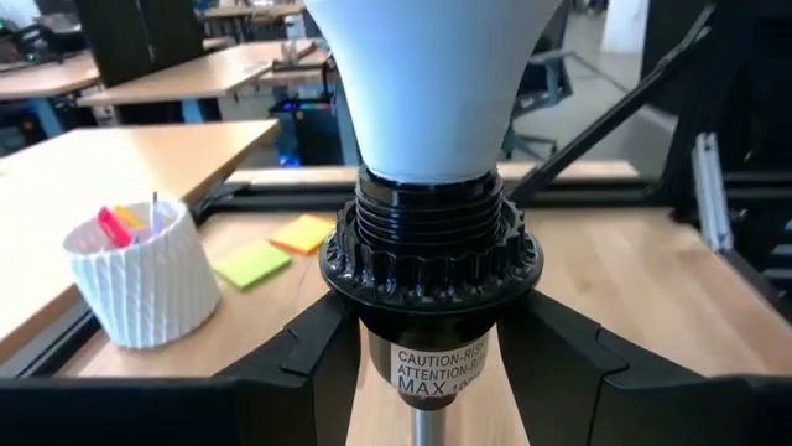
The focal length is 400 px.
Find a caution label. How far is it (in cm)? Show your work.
Location: (430, 373)
Edges: (391, 373), (483, 363)
Span in the image = √((483 - 391)² + (373 - 363)²) = 93 px
True span ≈ 2.3 cm
Distance from the camera = focal length · true span / span in the image = 400 · 2.3 / 93 = 9.9 cm
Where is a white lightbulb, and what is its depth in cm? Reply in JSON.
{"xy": [433, 55], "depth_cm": 6.2}
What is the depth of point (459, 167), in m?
0.076
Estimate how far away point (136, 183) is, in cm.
88.1
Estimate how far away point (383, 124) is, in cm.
7.3
